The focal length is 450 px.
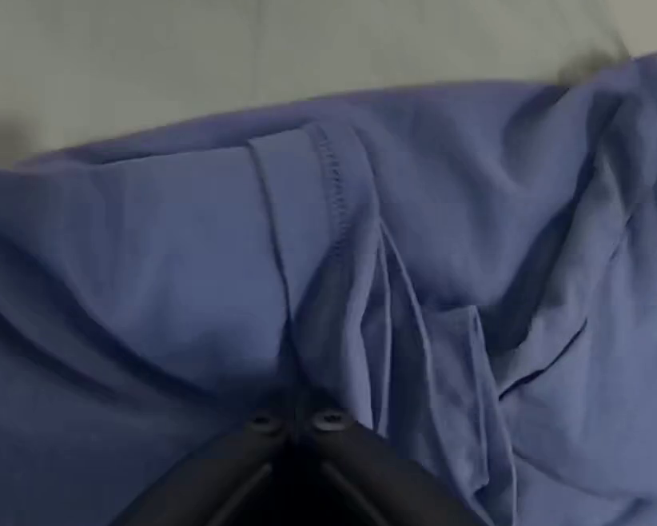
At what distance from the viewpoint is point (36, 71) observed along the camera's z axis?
0.374 feet

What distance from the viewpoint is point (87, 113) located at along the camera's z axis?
0.380ft

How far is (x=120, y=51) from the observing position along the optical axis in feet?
0.41

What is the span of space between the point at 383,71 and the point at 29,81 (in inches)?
4.74

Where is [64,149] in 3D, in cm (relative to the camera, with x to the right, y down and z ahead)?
(-7.5, -3.1, 11.2)

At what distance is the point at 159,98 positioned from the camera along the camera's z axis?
124 millimetres

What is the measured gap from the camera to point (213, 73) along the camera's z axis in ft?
0.43

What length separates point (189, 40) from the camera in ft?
0.44

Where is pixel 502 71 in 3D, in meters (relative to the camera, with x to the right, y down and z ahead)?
(0.075, -0.079, 0.173)

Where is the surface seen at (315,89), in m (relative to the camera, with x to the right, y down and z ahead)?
(-0.004, -0.056, 0.141)

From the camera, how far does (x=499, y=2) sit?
191 millimetres

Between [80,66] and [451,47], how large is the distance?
14.1 centimetres

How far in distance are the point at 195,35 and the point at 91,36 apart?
36 mm

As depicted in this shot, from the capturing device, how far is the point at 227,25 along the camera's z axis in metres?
0.14

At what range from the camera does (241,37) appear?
0.14 meters

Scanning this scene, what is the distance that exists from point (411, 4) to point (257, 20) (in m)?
0.07
